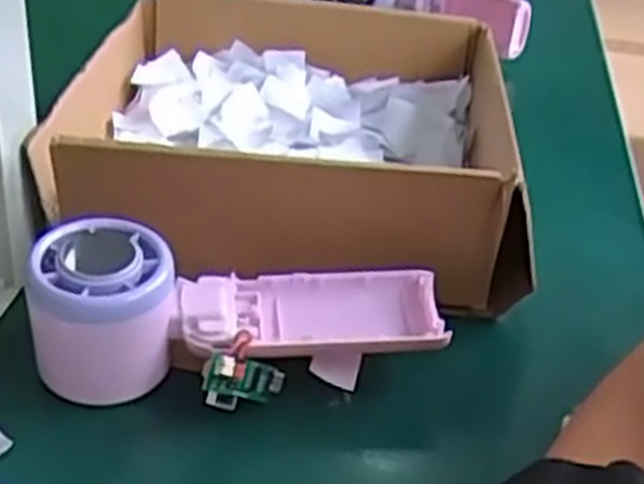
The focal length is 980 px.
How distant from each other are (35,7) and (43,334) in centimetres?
71.8

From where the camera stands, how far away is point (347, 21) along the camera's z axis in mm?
580

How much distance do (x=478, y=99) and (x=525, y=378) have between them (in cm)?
20.0

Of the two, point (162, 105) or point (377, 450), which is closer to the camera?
point (377, 450)

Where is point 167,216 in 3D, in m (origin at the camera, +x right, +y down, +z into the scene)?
(-0.069, -0.011, 0.434)

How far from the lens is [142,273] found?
376 millimetres

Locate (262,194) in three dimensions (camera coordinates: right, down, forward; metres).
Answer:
(-0.026, -0.020, 0.419)

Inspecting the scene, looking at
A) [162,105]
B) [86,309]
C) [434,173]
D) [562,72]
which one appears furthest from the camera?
[562,72]

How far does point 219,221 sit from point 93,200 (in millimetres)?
57

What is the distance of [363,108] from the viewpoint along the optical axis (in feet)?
1.909

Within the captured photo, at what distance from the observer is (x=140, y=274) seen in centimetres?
37.5

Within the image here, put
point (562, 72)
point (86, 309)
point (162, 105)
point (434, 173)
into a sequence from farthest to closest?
point (562, 72)
point (162, 105)
point (434, 173)
point (86, 309)

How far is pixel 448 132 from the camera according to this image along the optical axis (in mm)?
560

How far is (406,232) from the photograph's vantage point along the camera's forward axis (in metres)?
0.428

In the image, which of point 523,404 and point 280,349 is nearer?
point 280,349

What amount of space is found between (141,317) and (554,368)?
0.631ft

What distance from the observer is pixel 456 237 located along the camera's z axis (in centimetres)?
42.8

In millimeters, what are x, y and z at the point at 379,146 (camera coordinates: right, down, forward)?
(32, -53, 547)

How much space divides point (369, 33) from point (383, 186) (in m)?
0.195

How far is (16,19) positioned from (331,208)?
0.499 feet

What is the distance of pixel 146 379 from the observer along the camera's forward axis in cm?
38.7

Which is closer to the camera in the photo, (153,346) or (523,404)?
(153,346)

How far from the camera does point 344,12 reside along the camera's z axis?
0.573m
